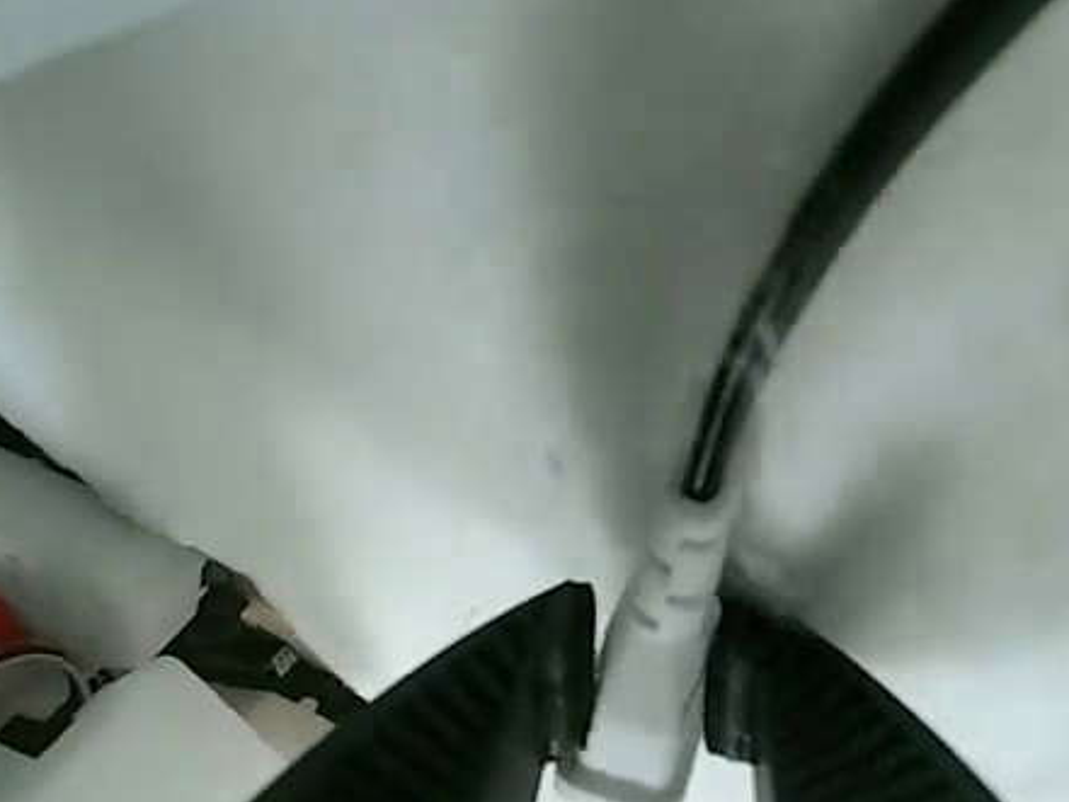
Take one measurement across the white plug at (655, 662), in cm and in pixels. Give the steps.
Actual span ≈ 1.1 cm
Edges: (605, 645), (701, 678)
Span in the image = √((701 - 605)² + (678 - 645)²) = 102 px
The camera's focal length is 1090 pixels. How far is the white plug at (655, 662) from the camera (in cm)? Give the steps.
Distance from the camera = focal length · actual span / span in the image = 1090 · 1.1 / 102 = 11.8 cm
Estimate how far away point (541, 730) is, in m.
0.118
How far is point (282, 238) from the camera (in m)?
0.114
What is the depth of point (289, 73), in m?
0.098
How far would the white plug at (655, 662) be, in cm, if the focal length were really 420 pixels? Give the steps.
Distance from the camera = focal length · actual span / span in the image = 420 · 1.1 / 102 = 4.5 cm
